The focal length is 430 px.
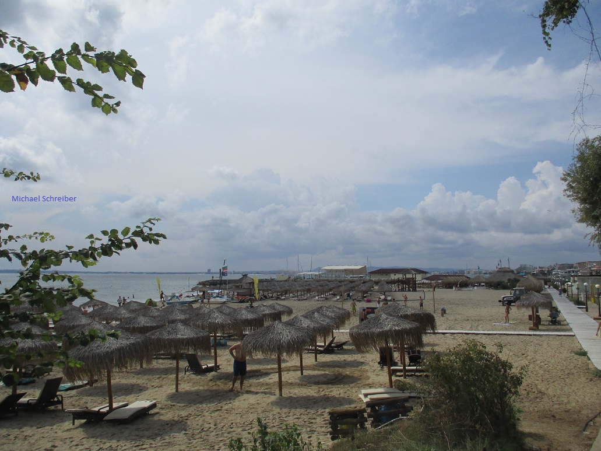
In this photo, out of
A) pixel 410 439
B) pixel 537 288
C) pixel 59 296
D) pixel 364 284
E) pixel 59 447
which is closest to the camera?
pixel 59 296

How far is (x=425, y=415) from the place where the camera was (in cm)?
575

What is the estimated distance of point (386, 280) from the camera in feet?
193

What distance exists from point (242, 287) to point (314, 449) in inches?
1949

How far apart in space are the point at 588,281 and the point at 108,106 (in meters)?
35.9

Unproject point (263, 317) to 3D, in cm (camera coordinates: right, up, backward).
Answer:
(-138, -341, -1588)

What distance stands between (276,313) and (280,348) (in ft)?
27.6

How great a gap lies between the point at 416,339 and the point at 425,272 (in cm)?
5981

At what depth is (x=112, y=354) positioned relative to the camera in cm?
894

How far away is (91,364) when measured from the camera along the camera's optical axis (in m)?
8.69

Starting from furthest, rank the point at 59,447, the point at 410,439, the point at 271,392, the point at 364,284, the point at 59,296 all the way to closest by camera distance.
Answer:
the point at 364,284 > the point at 271,392 > the point at 59,447 > the point at 410,439 > the point at 59,296

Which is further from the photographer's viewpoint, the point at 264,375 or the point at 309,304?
the point at 309,304

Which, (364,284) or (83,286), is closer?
(83,286)

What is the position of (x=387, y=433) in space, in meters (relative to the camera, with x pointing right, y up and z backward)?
(1.27, -3.00, -6.20)

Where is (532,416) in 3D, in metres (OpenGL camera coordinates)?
(4.04, -3.33, -7.46)

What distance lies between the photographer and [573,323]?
14844mm

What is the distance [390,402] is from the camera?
7.32 m

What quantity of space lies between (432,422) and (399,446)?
0.64 metres

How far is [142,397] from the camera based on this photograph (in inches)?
420

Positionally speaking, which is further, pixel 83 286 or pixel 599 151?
pixel 599 151

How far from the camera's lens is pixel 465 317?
984 inches

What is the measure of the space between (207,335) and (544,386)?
819 centimetres

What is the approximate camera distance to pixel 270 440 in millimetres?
4137
